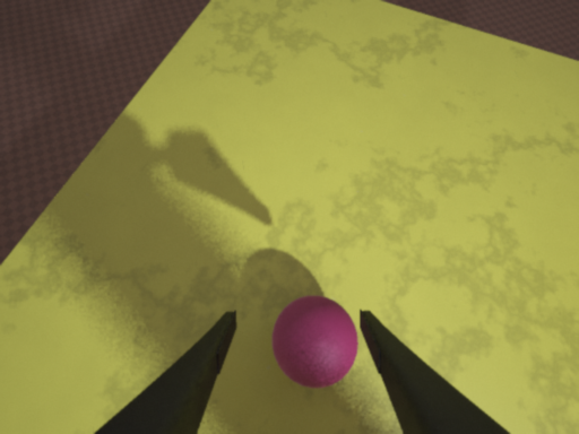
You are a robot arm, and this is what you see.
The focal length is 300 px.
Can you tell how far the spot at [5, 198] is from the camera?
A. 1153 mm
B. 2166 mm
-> A. 1153 mm
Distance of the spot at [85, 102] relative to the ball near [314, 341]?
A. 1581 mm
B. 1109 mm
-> A. 1581 mm
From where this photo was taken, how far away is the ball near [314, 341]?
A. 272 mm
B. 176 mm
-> B. 176 mm
